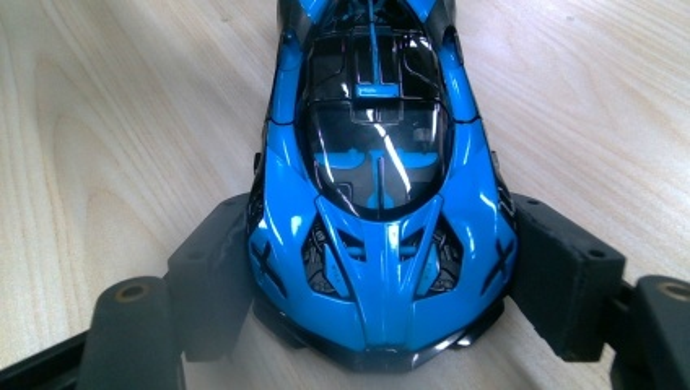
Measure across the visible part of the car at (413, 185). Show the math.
Real span ≈ 6.5 cm
Edge pixels: (253, 185), (505, 185)
Apparent span = 505 − 253 = 252 px
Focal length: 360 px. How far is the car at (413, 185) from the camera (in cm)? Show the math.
Distance from the camera = focal length × real span / apparent span = 360 × 6.5 / 252 = 9.3 cm
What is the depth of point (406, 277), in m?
0.082
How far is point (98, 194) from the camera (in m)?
0.120
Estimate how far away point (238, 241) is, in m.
0.078
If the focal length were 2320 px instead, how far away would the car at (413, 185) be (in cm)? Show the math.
Distance from the camera = focal length × real span / apparent span = 2320 × 6.5 / 252 = 59.8 cm
